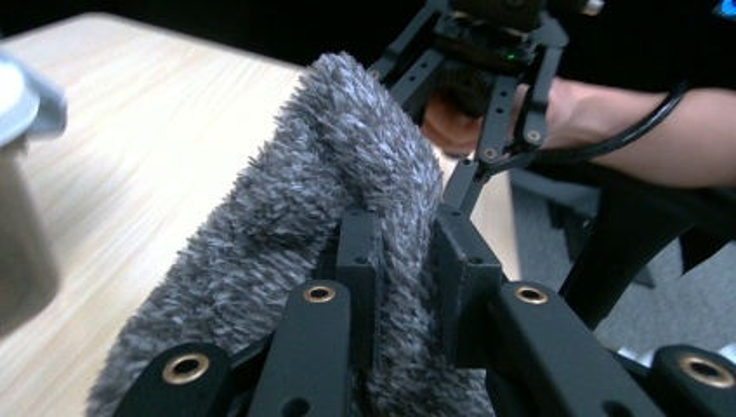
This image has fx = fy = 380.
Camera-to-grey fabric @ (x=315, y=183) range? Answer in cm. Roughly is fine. about 9 centimeters
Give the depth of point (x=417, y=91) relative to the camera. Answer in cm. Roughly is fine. about 19 centimeters
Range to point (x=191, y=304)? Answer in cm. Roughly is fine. about 9 centimeters
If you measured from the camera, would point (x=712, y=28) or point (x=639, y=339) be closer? point (x=712, y=28)
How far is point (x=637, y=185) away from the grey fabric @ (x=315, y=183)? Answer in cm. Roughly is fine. about 40 centimeters
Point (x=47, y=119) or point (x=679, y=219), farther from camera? point (x=679, y=219)
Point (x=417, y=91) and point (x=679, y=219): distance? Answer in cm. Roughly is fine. about 37 centimeters
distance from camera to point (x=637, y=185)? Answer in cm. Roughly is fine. about 38 centimeters
